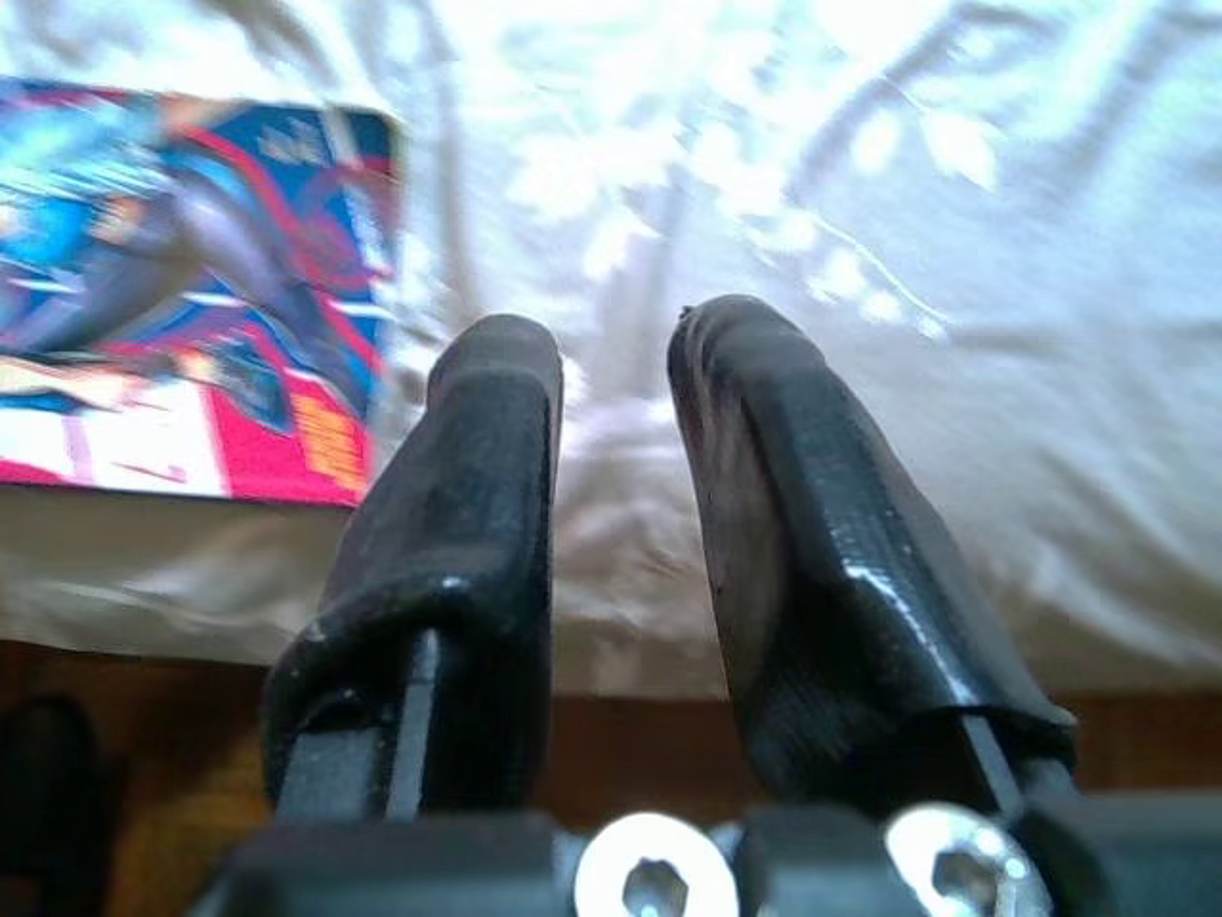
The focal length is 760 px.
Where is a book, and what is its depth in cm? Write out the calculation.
Position in the image: (191, 306)
Edge pixels: (175, 494), (204, 98)
Size in the image = √((204 - 175)² + (494 - 98)²) = 397 px
Physical size ≈ 15.8 cm
Depth = focal length · physical size / size in the image = 760 · 15.8 / 397 = 30.2 cm
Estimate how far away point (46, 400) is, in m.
0.28
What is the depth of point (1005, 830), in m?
0.06
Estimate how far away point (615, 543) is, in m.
0.31
